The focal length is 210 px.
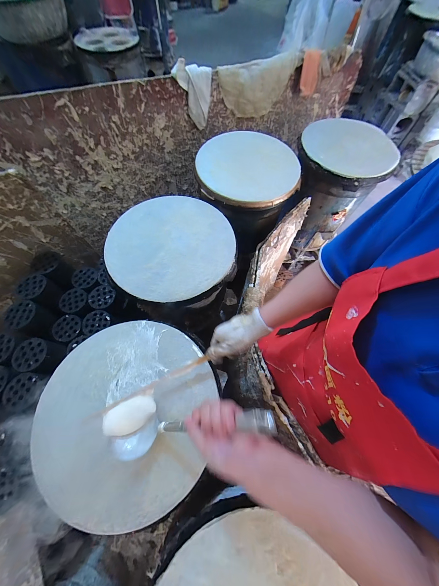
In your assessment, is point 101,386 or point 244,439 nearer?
point 244,439

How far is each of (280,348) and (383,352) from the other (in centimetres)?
32.7

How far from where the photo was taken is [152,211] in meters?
0.672

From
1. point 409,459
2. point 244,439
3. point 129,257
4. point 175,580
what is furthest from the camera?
point 129,257

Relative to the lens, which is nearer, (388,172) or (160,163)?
(388,172)

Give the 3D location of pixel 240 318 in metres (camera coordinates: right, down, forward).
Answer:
(0.044, 0.055, 0.440)

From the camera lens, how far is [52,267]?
77.3 centimetres

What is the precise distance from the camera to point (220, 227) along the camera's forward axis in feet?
2.163

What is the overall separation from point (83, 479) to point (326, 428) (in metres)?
0.460

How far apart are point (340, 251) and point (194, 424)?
1.165ft

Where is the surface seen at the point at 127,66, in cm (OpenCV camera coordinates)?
(-53.5, -131.1, 118.7)

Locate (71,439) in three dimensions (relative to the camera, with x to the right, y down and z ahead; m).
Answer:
(-0.294, 0.291, 0.409)

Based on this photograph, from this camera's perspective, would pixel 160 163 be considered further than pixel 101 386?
Yes

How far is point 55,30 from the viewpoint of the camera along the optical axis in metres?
1.219

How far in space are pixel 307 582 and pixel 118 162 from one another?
1371mm

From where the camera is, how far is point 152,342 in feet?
1.635

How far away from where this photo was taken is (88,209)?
42.14 inches

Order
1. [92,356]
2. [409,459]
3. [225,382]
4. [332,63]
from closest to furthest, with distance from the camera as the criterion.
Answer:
1. [409,459]
2. [92,356]
3. [225,382]
4. [332,63]

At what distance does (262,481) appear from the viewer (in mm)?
239

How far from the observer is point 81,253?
40.17 inches

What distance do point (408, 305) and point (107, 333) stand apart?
567 mm

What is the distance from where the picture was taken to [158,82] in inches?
29.60

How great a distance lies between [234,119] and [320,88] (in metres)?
0.463
